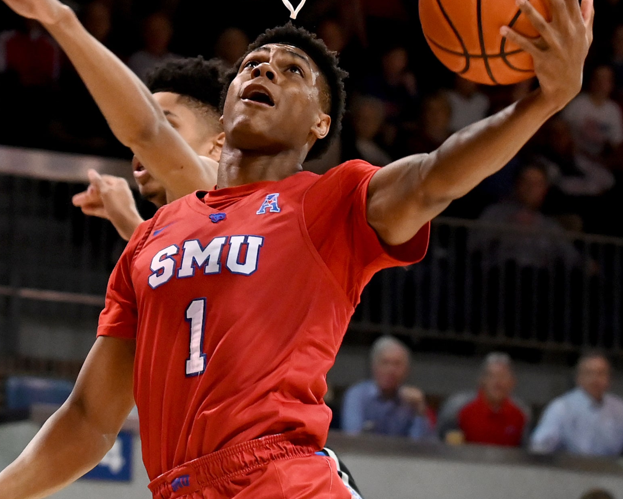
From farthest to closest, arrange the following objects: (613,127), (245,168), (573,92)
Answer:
1. (613,127)
2. (245,168)
3. (573,92)

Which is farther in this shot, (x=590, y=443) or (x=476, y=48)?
(x=590, y=443)

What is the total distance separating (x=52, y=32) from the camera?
4107mm

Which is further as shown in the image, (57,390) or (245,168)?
(57,390)

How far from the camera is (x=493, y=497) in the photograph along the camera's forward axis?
32.6ft

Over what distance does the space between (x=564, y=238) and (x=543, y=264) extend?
0.26 metres

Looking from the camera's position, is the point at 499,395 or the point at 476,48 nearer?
the point at 476,48

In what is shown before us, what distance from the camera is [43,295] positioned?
34.4 ft

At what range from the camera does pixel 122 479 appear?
359 inches

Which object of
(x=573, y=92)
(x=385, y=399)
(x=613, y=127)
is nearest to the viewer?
(x=573, y=92)

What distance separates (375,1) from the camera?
42.5 ft

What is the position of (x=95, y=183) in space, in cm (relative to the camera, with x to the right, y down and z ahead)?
(-67, -21, 497)

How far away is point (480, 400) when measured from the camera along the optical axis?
10.2m

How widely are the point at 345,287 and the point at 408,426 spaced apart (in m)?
6.53

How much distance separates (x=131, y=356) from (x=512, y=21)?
130cm

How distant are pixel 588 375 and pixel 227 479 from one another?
274 inches

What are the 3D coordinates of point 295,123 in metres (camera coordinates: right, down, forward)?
(-0.04, -0.30, 3.75)

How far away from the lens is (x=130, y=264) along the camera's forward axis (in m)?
3.87

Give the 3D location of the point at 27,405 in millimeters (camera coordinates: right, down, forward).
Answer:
(-1723, 950, 9662)

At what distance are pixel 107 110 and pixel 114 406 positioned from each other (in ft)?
2.78

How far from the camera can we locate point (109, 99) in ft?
14.0

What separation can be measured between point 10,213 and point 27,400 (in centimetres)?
135

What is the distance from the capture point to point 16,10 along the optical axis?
12.7 feet
